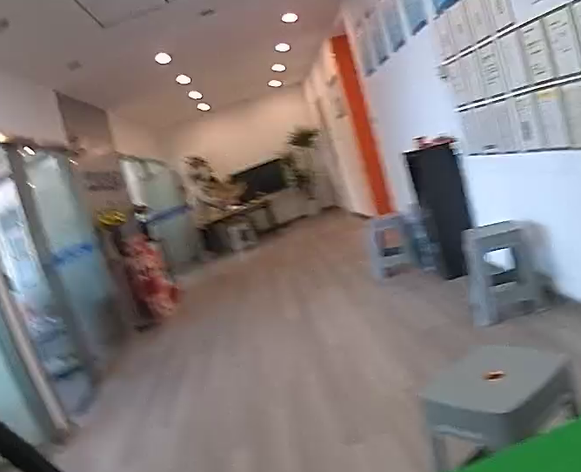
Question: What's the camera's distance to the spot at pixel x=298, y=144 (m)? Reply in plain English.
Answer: The spot at pixel x=298, y=144 sits 7.75 m from the camera.

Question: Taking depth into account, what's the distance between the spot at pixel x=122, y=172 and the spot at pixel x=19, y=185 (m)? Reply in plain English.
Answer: Between the spot at pixel x=122, y=172 and the spot at pixel x=19, y=185, the distance is 2.49 m.

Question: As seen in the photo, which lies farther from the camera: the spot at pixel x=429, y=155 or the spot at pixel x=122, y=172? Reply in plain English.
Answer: Between the spot at pixel x=429, y=155 and the spot at pixel x=122, y=172, the greater distance from the camera belongs to the spot at pixel x=122, y=172.

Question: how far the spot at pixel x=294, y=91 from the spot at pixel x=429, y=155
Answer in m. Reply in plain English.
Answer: The spot at pixel x=294, y=91 and the spot at pixel x=429, y=155 are 4.02 m apart.

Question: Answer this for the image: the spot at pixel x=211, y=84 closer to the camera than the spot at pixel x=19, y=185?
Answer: No

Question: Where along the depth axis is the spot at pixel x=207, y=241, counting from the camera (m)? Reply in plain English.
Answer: From the lens, the spot at pixel x=207, y=241 is about 7.93 m away.

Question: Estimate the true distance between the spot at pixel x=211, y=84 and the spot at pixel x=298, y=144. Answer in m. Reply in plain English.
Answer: The segment joining the spot at pixel x=211, y=84 and the spot at pixel x=298, y=144 has a length of 1.70 m.

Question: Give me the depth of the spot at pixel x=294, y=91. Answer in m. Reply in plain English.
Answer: The picture puts the spot at pixel x=294, y=91 at a depth of 7.92 m.

